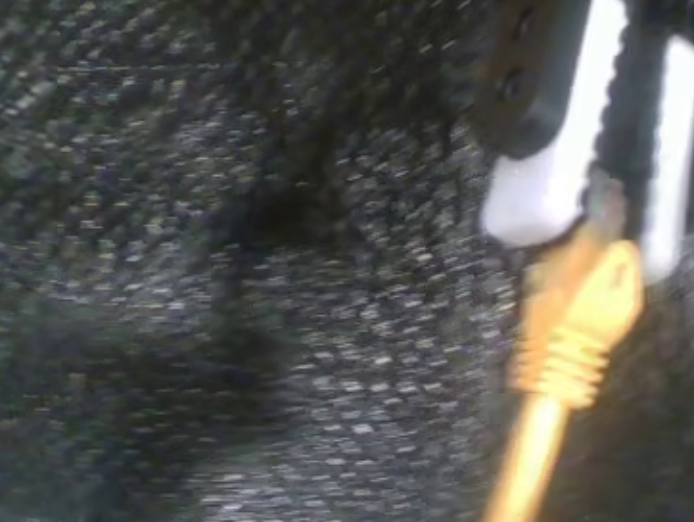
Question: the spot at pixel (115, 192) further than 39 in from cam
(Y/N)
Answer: N.

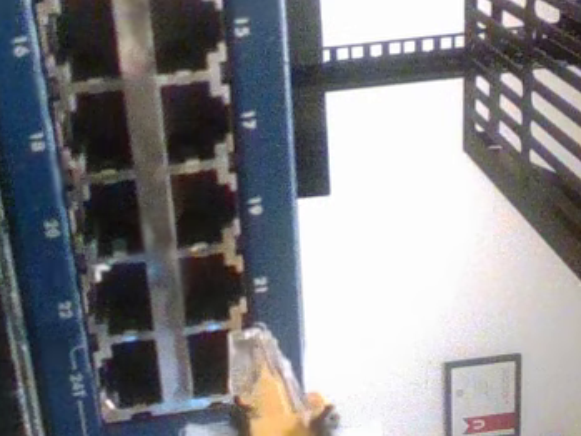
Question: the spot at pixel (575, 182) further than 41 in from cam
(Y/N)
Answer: N.

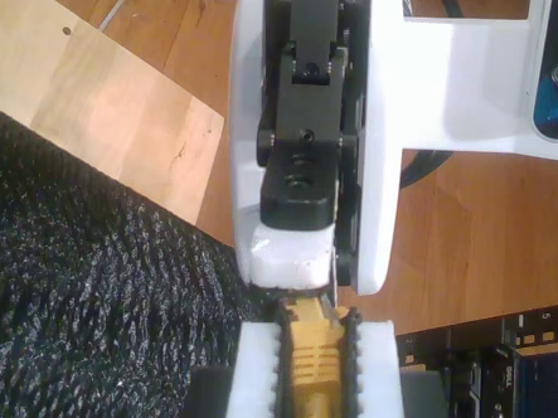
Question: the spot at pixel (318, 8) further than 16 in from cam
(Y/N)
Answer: N.

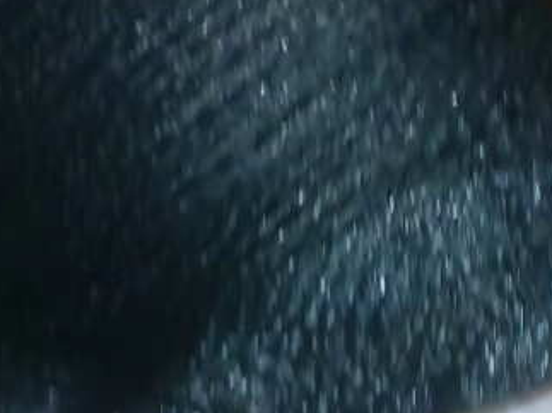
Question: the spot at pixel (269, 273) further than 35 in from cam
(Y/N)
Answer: N.

